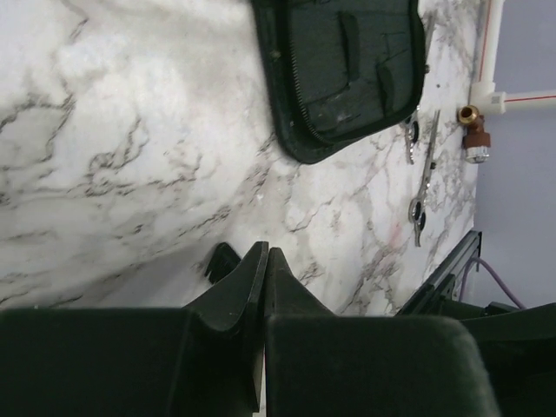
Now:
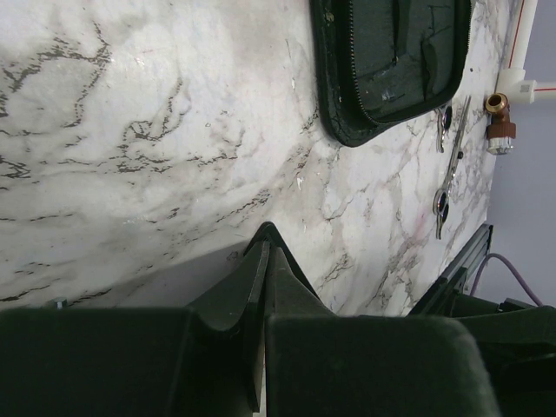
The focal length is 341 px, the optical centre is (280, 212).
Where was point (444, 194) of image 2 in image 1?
[419, 203]
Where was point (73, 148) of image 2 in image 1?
[45, 179]
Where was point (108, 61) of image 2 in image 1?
[73, 107]
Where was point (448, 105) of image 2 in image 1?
[414, 120]
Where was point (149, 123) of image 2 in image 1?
[112, 155]
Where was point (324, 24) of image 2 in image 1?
[271, 61]
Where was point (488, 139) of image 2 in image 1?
[465, 149]
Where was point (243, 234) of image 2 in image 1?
[205, 246]
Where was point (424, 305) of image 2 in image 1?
[411, 310]
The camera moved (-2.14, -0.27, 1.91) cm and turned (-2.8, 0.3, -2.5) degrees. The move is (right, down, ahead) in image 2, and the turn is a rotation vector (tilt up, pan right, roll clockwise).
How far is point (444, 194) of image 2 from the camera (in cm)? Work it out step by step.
Same point in image 1: (419, 203)
Lens distortion: small
Without the rotation = (419, 203) rotated by (2.8, -0.3, 2.5) degrees = (418, 192)
Disparity in x = 418 - 444 = -26 px
Pixels from centre = 418 - 280 = 138 px
Depth = (focal length · move right - pixels from centre · move ahead) / disparity = (341 · (-2.14) - 138 · 1.91) / (-26) = (-729.74 - 263.58) / (-26) = -993.32 / (-26) = 38.2 cm
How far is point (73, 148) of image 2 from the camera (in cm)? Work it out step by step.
Same point in image 1: (45, 179)
Lens distortion: small
Without the rotation = (45, 179) rotated by (2.8, -0.3, 2.5) degrees = (43, 152)
Disparity in x = 43 - 73 = -30 px
Pixels from centre = 43 - 280 = -237 px
Depth = (focal length · move right - pixels from centre · move ahead) / disparity = (341 · (-2.14) - (-237) · 1.91) / (-30) = (-729.74 - (-452.67)) / (-30) = -277.07 / (-30) = 9.2 cm
